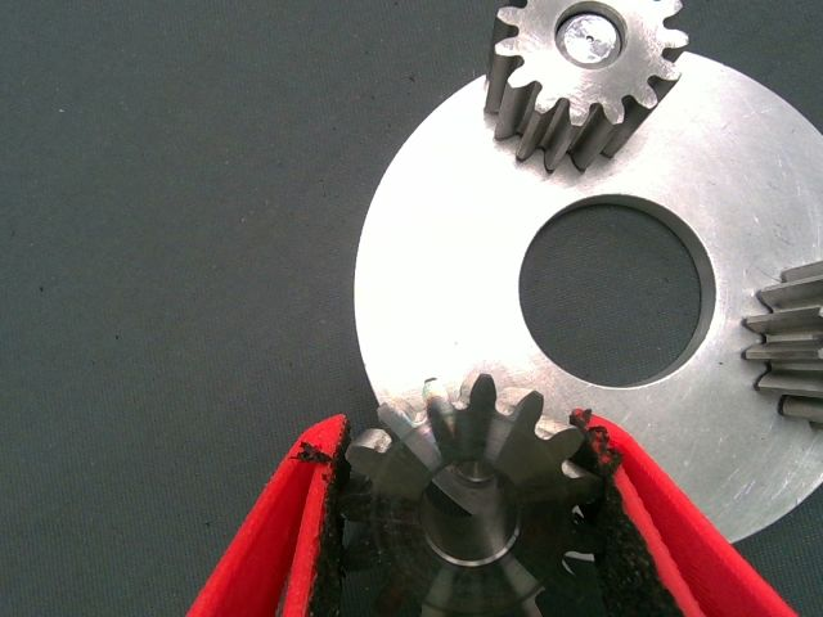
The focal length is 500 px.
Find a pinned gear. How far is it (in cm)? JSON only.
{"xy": [587, 71], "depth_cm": 11.0}
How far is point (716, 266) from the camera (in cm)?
13.0
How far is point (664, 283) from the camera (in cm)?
13.7
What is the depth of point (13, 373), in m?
0.130
